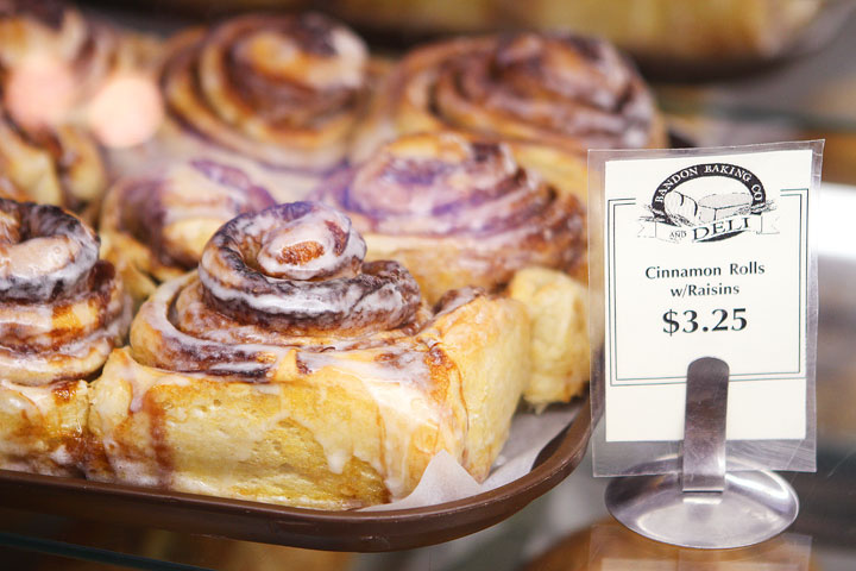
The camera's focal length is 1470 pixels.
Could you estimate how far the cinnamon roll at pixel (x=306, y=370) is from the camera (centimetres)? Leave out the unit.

42

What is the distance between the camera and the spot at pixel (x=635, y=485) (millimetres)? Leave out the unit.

448

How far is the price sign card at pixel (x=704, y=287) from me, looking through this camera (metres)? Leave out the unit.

0.42

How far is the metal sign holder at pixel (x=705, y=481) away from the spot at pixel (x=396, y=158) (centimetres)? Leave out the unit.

16

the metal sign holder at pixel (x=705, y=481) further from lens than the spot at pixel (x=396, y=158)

No.

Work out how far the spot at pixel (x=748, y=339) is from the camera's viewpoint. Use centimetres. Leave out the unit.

42

